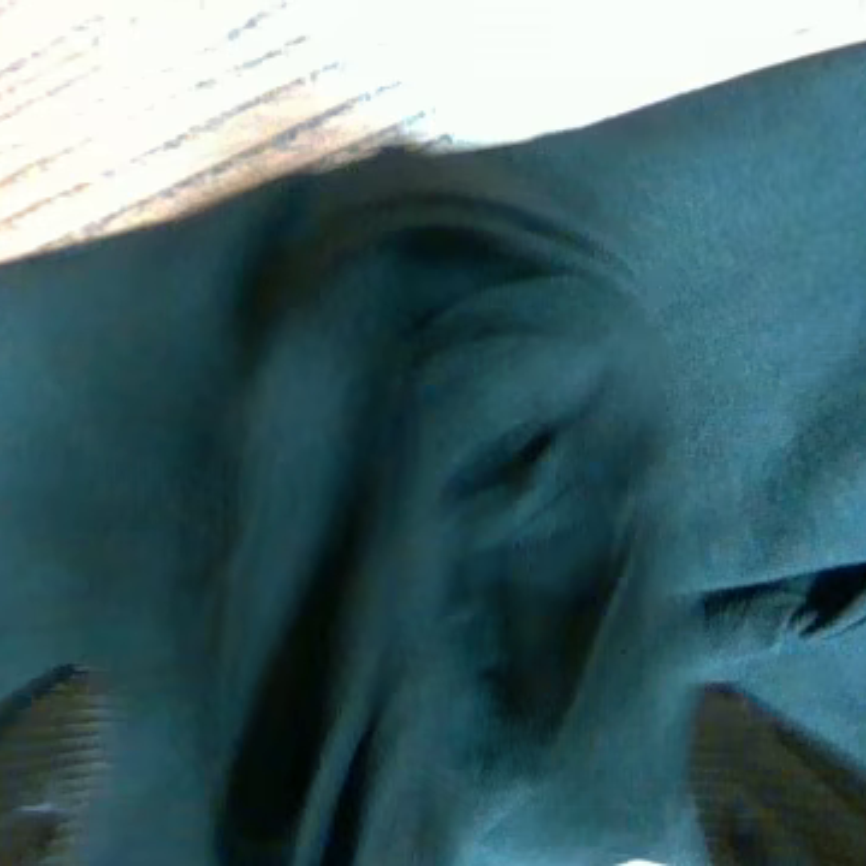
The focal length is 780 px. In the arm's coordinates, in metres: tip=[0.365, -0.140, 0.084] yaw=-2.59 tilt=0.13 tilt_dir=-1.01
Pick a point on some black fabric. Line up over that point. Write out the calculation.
Black fabric: pixel (463, 446)
Going straight down, the gripper lands at: (396, 471)
Error right in the image: about 0.014 m
Error up in the image: about 0.006 m
Image right, in the arm's axes = (cos(yaw), sin(yaw)) = (cos(-2.59), sin(-2.59)) = (-0.852, -0.524)
Image up, in the arm's axes = (-sin(yaw), cos(yaw)) = (0.524, -0.852)
Move = error right * image right + error up * image up = 0.014 * (-0.852, -0.524) + 0.006 * (0.524, -0.852) = (-0.009, -0.012) m
Goal = tip + move = (0.365, -0.140) + (-0.009, -0.012) = (0.356, -0.152) m
Length of the move = sqrt((-0.009)^2 + (-0.012)^2) = 0.015 m
Lined up to begin with (within 0.02 m)? 0.015 < 0.02, so yes
